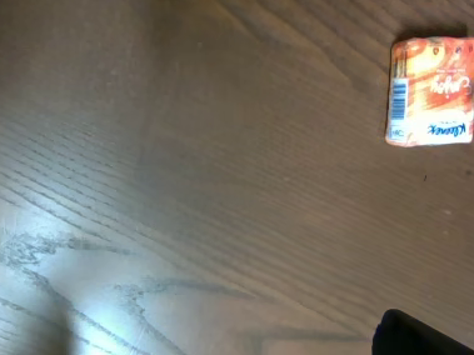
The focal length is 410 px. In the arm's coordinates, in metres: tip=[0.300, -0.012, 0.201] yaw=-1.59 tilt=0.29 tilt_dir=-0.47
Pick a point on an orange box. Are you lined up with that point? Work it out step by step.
Orange box: at (433, 61)
Where the gripper would land: (140, 179)
Error right in the image: about 0.199 m
Error up in the image: about 0.086 m
Image right, in the arm's axes = (cos(yaw), sin(yaw)) = (cos(-1.59), sin(-1.59)) = (-0.019, -1.000)
Image up, in the arm's axes = (-sin(yaw), cos(yaw)) = (1.000, -0.019)
Move = error right * image right + error up * image up = 0.199 * (-0.019, -1.000) + 0.086 * (1.000, -0.019) = (0.082, -0.201) m
New position = tip + move = (0.300, -0.012) + (0.082, -0.201) = (0.382, -0.213) m
Distance to move = sqrt(0.082^2 + (-0.201)^2) = 0.217 m
Lined up (within 0.02 m)? 0.217 >= 0.02, so no
